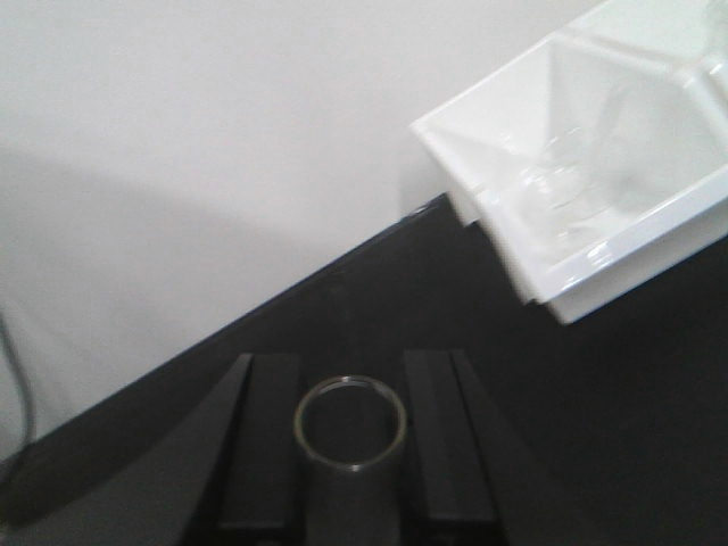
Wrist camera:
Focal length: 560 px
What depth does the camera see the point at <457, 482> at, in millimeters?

About 82 millimeters from the camera.

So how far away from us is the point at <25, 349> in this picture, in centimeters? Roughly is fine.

Maybe 65 centimeters.

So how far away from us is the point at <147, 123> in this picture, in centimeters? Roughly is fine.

About 56 centimeters from the camera.

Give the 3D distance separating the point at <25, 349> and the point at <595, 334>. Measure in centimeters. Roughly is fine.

I get 60 centimeters.

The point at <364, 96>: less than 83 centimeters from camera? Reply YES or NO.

YES

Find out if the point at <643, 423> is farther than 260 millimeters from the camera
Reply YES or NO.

YES

